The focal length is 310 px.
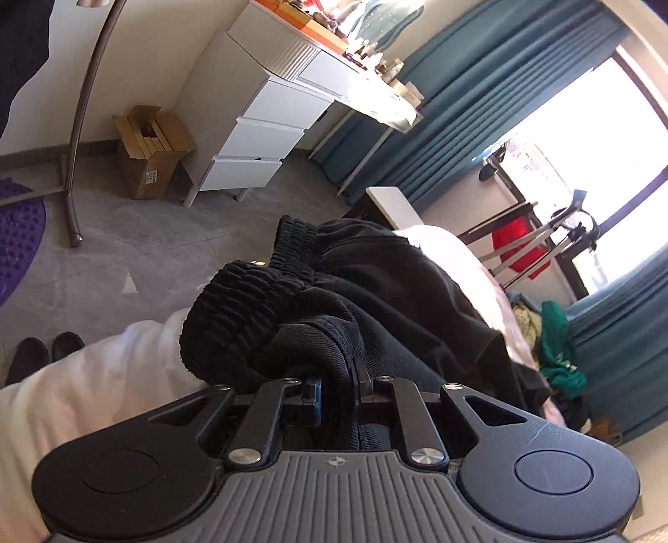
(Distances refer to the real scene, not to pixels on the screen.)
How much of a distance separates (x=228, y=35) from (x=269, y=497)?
1.330 m

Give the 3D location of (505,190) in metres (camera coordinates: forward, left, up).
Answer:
(1.681, -1.056, 0.626)

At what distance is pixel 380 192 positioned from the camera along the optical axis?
1.376 metres

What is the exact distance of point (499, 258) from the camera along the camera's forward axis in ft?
4.708

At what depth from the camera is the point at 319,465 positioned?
0.189 ft

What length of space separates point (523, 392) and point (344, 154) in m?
1.938

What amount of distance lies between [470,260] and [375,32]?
4.318 ft

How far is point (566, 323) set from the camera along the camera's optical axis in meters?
1.481

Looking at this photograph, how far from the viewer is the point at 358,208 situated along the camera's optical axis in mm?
1366

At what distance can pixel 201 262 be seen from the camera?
1.093 metres

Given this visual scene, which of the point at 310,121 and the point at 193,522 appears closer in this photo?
the point at 193,522

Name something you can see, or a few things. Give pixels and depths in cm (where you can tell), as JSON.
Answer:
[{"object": "ribbed elastic waistband", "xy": [240, 313]}, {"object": "pale bed sheet", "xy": [104, 376]}, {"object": "brown cardboard box", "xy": [150, 156], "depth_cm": 89.2}]

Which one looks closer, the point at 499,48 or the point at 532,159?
the point at 499,48

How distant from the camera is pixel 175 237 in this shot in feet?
3.506

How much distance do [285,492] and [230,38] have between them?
4.283 ft

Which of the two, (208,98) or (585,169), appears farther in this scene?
(585,169)

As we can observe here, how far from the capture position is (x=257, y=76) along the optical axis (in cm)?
81.6

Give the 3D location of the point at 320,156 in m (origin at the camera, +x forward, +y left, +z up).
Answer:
(2.082, 0.121, 0.949)
